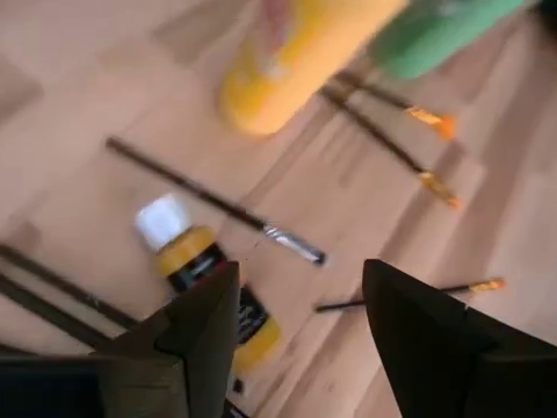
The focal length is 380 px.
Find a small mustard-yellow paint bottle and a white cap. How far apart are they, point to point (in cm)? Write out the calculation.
Small mustard-yellow paint bottle: pixel (190, 256), depth ≈ 18.8 cm
White cap: pixel (163, 220), depth ≈ 19.1 cm
Gap in the image plane ≈ 2.3 cm
Depth gap = 19.1 - 18.8 = 0.3 cm
Distance = √(gap in the image plane² + depth gap²) = √(2.3² + 0.3²) = 2.3 cm
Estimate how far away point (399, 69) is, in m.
0.295
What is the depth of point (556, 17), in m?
0.396
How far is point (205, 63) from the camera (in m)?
0.245
